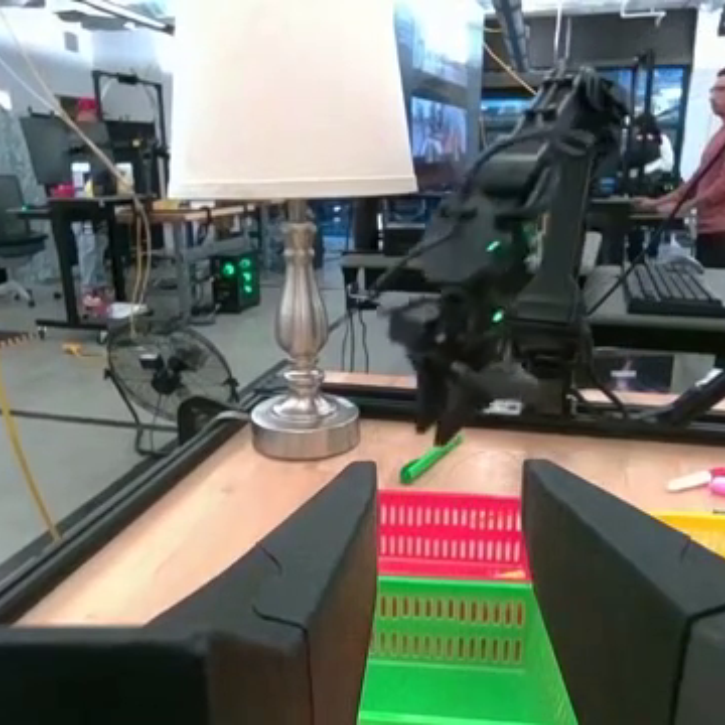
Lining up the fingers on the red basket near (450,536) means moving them 4.4 cm right and 25.7 cm down.
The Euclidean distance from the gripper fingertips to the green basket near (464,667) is 34.8 cm.
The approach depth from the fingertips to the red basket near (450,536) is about 36.0 cm.
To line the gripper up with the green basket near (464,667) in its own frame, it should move 4.1 cm right and 26.2 cm down.
